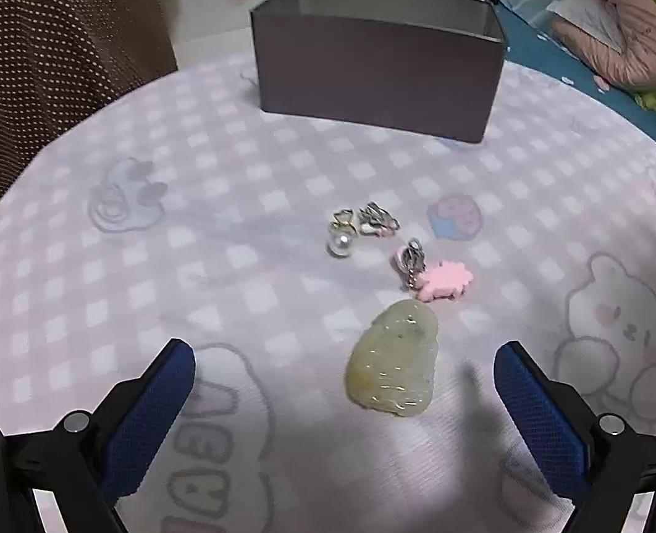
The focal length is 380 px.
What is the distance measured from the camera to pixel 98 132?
223 mm

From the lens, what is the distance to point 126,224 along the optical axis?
0.17m

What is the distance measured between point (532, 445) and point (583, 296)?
95 mm

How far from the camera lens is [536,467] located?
0.11 metres

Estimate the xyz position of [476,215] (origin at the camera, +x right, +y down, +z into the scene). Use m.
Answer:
(0.072, -0.024, 0.174)

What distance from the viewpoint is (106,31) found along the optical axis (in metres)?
0.46

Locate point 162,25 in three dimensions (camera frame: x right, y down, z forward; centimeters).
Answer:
(-40.4, -56.3, 70.6)

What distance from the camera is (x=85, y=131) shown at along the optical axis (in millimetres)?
225

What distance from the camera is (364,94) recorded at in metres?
0.20

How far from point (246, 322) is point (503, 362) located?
0.09 m

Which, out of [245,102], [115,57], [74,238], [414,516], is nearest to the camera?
[414,516]

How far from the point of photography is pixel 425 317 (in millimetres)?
136

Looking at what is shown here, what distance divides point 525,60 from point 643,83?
1.347 ft

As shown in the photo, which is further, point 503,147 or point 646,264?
point 503,147

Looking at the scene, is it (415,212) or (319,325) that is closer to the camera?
(319,325)

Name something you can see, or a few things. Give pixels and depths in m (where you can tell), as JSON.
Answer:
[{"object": "grey metal box", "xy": [375, 65], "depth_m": 0.182}, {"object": "checked cloth", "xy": [233, 186], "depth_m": 0.188}, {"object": "pale green jade pendant", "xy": [395, 362], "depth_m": 0.126}, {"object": "pink flower charm", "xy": [445, 283], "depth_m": 0.147}, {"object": "brown dotted cloth", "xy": [17, 50]}]

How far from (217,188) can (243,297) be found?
2.67 inches

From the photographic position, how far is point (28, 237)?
0.17 metres
